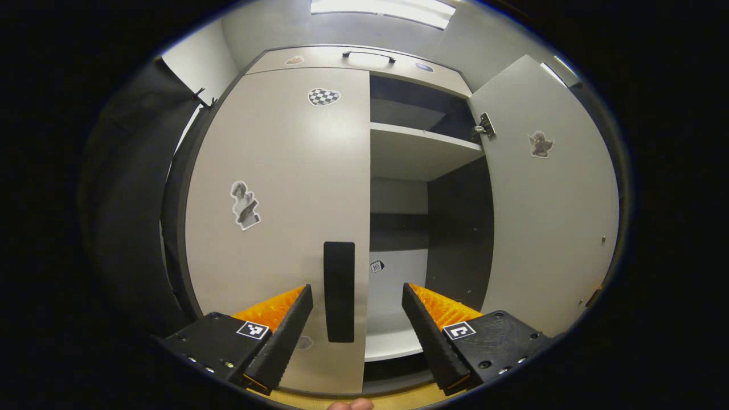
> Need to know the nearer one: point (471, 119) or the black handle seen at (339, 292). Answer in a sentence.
In the depth comparison of point (471, 119) and the black handle seen at (339, 292), the closer one is the black handle seen at (339, 292).
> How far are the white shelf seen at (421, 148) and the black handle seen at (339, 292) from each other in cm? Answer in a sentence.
Measured in 3D, the distance from the white shelf seen at (421, 148) to the black handle seen at (339, 292) is 28.9 centimetres.
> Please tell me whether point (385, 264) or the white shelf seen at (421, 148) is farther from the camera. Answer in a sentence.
Between point (385, 264) and the white shelf seen at (421, 148), the one lying at greater depth is point (385, 264).
